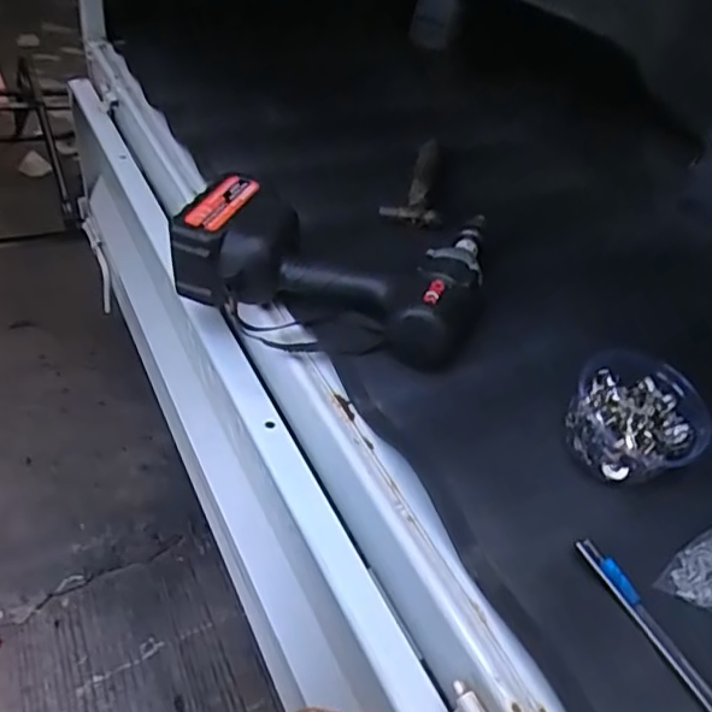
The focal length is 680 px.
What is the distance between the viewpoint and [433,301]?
1.741 ft

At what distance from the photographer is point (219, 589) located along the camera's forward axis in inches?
46.90

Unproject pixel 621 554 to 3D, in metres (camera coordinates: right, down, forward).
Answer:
(0.169, 0.127, 0.435)

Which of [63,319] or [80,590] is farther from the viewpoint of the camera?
[63,319]

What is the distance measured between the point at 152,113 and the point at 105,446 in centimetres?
69.0

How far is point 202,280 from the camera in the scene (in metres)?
0.57

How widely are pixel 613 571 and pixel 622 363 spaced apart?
0.510 ft

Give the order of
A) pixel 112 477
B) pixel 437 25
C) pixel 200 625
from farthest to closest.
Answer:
pixel 112 477, pixel 200 625, pixel 437 25

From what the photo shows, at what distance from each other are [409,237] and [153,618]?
2.751 ft

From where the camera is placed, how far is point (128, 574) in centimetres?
122.8

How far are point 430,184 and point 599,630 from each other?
0.49 meters

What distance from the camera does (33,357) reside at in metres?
1.48

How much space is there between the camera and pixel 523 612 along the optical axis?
406 millimetres

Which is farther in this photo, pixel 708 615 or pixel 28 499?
pixel 28 499

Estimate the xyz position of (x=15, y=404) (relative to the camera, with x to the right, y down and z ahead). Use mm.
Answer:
(-679, 96, 1366)

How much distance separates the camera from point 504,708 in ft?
1.22

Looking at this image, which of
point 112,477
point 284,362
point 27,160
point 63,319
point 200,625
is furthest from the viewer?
point 27,160

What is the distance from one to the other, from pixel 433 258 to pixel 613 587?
0.29 meters

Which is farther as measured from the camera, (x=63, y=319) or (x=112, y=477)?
(x=63, y=319)

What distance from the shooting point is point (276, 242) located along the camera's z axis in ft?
1.85

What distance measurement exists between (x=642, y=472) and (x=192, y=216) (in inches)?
15.38

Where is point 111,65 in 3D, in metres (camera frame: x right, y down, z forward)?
(-0.359, -0.426, 1.009)

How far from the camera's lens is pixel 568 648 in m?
0.39
